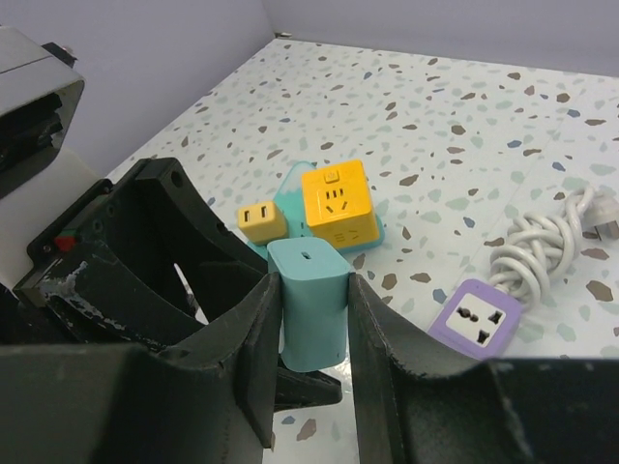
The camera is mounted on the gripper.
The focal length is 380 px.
With only the camera's flash lighting them and equally reflective surfaces, which should I tell someone will look brighter, the yellow cube socket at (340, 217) or the teal plug? Answer: The teal plug
Assuming the yellow cube socket and the teal plug were identical in real size, which would cover more pixels, the yellow cube socket or the teal plug? Answer: The teal plug
